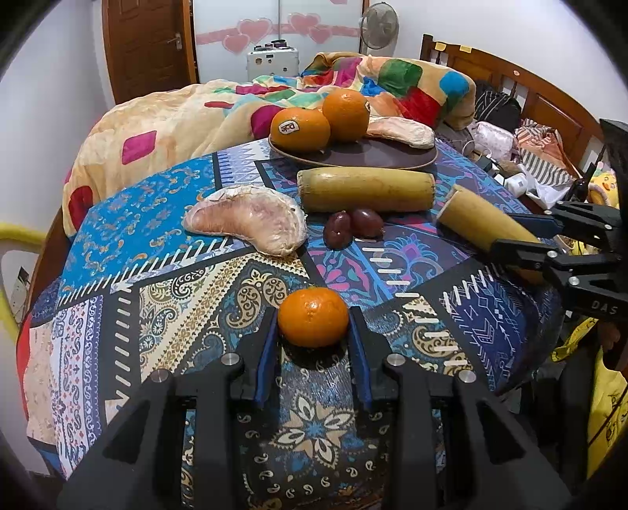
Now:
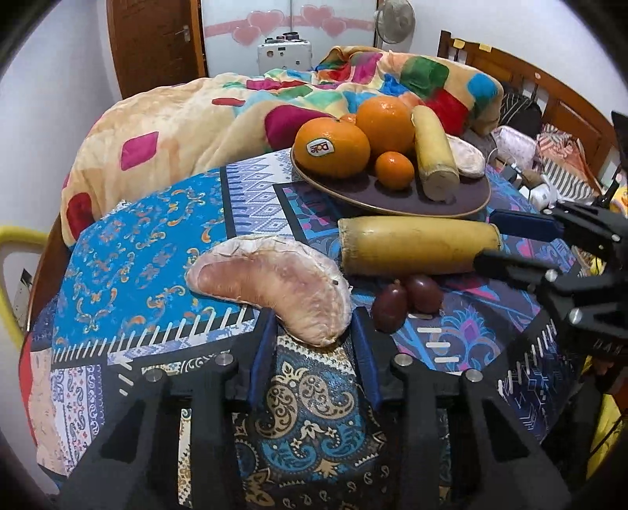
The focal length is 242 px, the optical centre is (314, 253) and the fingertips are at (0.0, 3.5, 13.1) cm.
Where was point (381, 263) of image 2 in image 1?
[330, 197]
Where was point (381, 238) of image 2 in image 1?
[328, 178]
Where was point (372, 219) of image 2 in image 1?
[324, 168]
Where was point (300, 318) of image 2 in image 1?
[266, 236]
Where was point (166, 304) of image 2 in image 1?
[165, 242]
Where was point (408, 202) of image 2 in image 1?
[356, 159]
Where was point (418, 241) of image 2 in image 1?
[358, 179]
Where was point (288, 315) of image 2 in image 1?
[258, 235]
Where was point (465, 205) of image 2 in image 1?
[407, 163]
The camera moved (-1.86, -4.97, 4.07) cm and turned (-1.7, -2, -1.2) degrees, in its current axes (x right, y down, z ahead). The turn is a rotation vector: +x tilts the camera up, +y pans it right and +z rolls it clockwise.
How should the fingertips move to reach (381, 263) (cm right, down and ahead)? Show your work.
Same point in image 1: (330, 197)
Lens distortion: small
Corrected for the turn = (330, 197) rotated by (1.7, 2, 1.2) degrees = (340, 190)
Shift in y = 190 - 263 = -73 px
Pixels from centre = 190 - 253 = -63 px
Depth = (focal length * move down - pixels from centre * move ahead) / shift = (242 * (-4.97) - (-63) * 4.07) / (-73) = (-1202.74 - (-256.41)) / (-73) = -946.33 / (-73) = 13.0 cm
Right of the camera = (x - centre x) * depth / focal length = (381 - 314) * 13.0 / 242 = 3.6 cm
Down from the camera = (y - centre y) * depth / focal length = (263 - 253) * 13.0 / 242 = 0.5 cm
From the fingertips = (right, down, depth) - fingertips = (3.6, 0.5, 13.0) - (0.0, 3.5, 13.1) = (3.6, -3.0, -0.1) cm
Is that point where the fingertips would close? no
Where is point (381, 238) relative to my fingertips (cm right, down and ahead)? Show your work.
Same point in image 1: (328, 178)
Lens distortion: small
Corrected for the turn = (328, 178) rotated by (1.7, 2, 1.2) degrees = (338, 170)
Shift in y = 170 - 238 = -68 px
Pixels from centre = 170 - 253 = -83 px
Depth = (focal length * move down - pixels from centre * move ahead) / shift = (242 * (-4.97) - (-83) * 4.07) / (-68) = (-1202.74 - (-337.81)) / (-68) = -864.93 / (-68) = 12.7 cm
Right of the camera = (x - centre x) * depth / focal length = (381 - 314) * 12.7 / 242 = 3.5 cm
Down from the camera = (y - centre y) * depth / focal length = (238 - 253) * 12.7 / 242 = -0.8 cm
From the fingertips = (right, down, depth) - fingertips = (3.5, -0.8, 12.7) - (0.0, 3.5, 13.1) = (3.5, -4.3, -0.4) cm
Is that point where the fingertips would close? no
